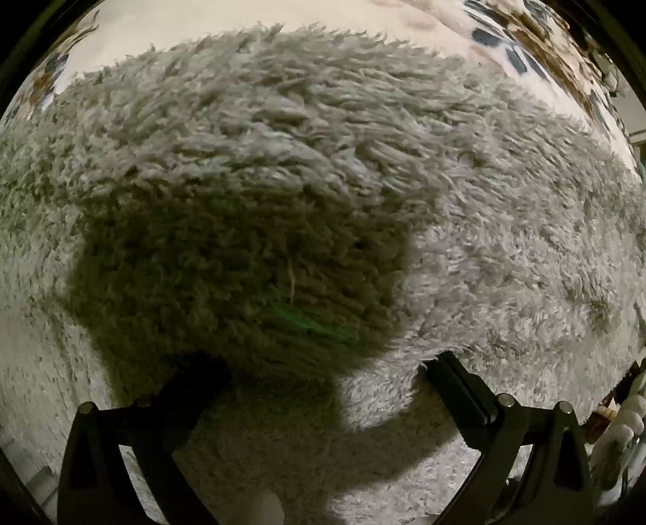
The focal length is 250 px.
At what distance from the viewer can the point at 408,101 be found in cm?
7.5

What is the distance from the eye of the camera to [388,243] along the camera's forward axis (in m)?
0.089

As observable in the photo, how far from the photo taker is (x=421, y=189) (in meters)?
0.085

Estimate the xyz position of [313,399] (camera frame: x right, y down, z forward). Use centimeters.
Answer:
(-0.5, 5.5, 9.7)

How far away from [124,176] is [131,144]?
0.013m

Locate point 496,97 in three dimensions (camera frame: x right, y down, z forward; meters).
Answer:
(0.088, -0.091, 0.080)

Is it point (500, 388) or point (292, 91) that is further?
point (500, 388)

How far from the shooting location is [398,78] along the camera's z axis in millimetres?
73

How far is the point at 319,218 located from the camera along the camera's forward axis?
84 millimetres

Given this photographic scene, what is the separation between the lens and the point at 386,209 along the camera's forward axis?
0.086 m

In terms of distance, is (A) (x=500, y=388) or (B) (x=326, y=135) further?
(A) (x=500, y=388)

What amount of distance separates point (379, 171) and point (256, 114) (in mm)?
48

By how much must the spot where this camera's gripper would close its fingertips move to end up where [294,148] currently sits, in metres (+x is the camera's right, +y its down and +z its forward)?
(-0.010, -0.076, -0.056)

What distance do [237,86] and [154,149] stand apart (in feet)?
0.124

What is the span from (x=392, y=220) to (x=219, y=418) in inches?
4.51

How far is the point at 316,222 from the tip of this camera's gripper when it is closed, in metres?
0.070

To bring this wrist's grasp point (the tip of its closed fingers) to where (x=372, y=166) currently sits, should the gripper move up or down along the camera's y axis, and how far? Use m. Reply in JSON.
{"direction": "up", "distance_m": 0.072}

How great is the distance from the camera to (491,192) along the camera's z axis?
0.091 meters

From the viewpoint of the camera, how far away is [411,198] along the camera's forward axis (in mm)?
86

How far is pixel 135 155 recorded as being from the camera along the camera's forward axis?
65 millimetres

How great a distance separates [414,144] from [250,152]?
59 millimetres

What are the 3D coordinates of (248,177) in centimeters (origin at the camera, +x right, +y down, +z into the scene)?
(-2.6, -3.2, 7.5)

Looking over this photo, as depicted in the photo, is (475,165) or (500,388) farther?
(500,388)

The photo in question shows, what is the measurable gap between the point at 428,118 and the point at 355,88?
1.22 inches

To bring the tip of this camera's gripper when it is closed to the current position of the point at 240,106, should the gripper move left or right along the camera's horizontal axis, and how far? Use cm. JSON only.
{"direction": "left", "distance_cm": 3.0}
